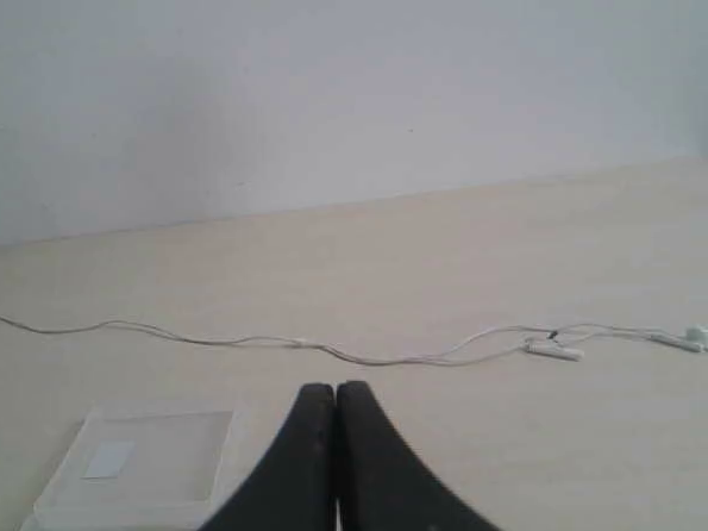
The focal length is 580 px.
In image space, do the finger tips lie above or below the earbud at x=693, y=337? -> Below.
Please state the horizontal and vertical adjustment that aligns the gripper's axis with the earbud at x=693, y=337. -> Right 10 in, down 5 in.
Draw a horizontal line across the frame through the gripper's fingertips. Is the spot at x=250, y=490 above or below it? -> Below.
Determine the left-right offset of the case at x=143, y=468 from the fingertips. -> Left 5 in.
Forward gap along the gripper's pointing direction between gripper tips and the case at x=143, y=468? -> 9 in.
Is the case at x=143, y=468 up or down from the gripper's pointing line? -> Down.
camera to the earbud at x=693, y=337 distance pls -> 17 in.
